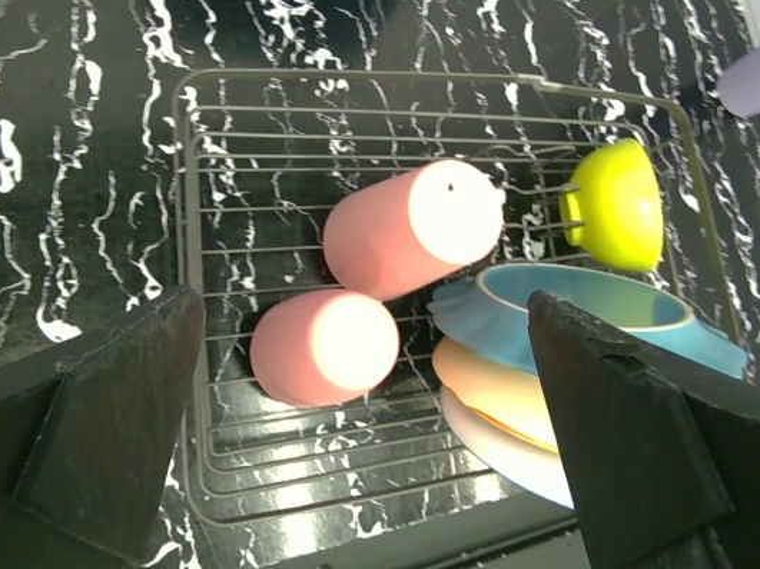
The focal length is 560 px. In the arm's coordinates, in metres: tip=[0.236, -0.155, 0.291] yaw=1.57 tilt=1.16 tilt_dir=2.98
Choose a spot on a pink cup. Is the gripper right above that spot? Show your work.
Pink cup: pixel (324, 346)
Where the gripper would land: (236, 350)
Offset right in the picture ≈ 0.029 m
Offset up in the picture ≈ -0.002 m
Picture right, in the arm's axes = (cos(yaw), sin(yaw)) = (cos(1.57), sin(1.57)) = (0.001, 1.000)
Picture up, in the arm's axes = (-sin(yaw), cos(yaw)) = (-1.000, 0.001)
Move = offset right × picture right + offset up × picture up = 0.029 × (0.001, 1.000) + (-0.002) × (-1.000, 0.001) = (0.002, 0.029) m
Goal = tip + move = (0.236, -0.155) + (0.002, 0.029) = (0.238, -0.126) m
Length of the move = √(0.002² + 0.029²) = 0.029 m
Lined up (within 0.02 m)? 0.029 ≥ 0.02, so no
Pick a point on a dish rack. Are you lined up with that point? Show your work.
Dish rack: pixel (289, 482)
Where the gripper would land: (236, 350)
Offset right in the picture ≈ 0.044 m
Offset up in the picture ≈ -0.091 m
Picture right, in the arm's axes = (cos(yaw), sin(yaw)) = (cos(1.57), sin(1.57)) = (0.001, 1.000)
Picture up, in the arm's axes = (-sin(yaw), cos(yaw)) = (-1.000, 0.001)
Move = offset right × picture right + offset up × picture up = 0.044 × (0.001, 1.000) + (-0.091) × (-1.000, 0.001) = (0.091, 0.044) m
Goal = tip + move = (0.236, -0.155) + (0.091, 0.044) = (0.327, -0.111) m
Length of the move = √(0.091² + 0.044²) = 0.101 m
Lined up (within 0.02 m)? 0.101 ≥ 0.02, so no
